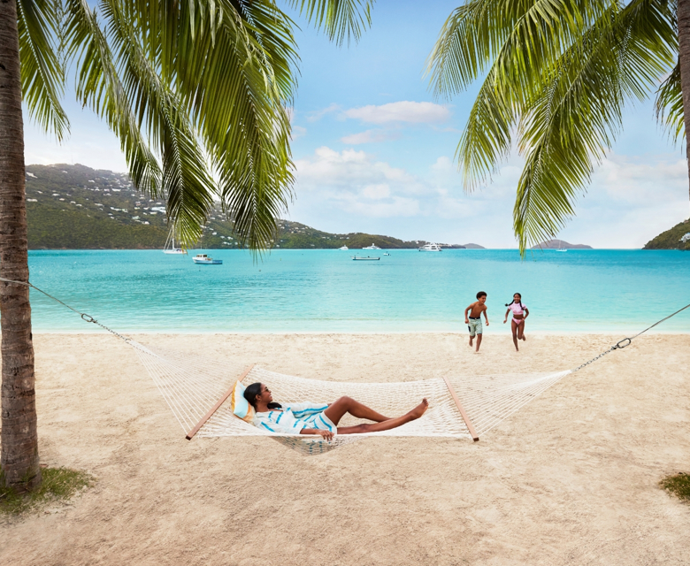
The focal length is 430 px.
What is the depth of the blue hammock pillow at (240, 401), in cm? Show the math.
Opposite edges: (236, 382), (251, 422)
True size ≈ 23.4 cm
Size in the image = √((251 − 236)² + (422 − 382)²) = 43 px
Distance = focal length × true size ÷ size in the image = 430 × 23.4 ÷ 43 = 234.0 cm
